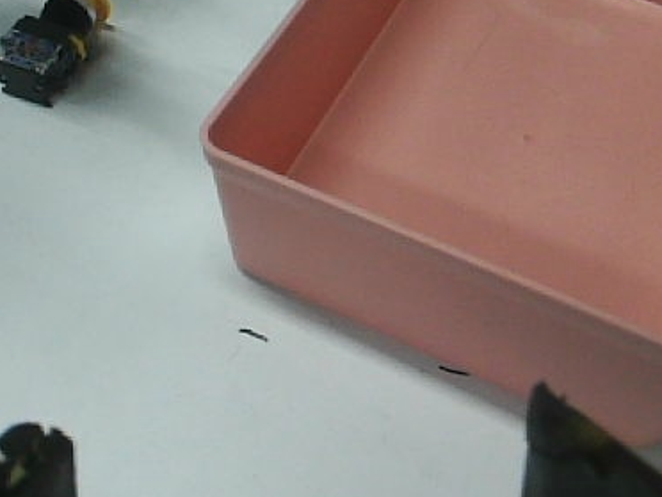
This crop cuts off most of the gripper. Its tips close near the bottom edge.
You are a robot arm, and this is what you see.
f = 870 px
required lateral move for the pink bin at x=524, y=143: Right.
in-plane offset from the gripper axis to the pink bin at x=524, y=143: Right 13.4cm; down 5.2cm.
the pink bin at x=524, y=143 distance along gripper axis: 38.6cm.
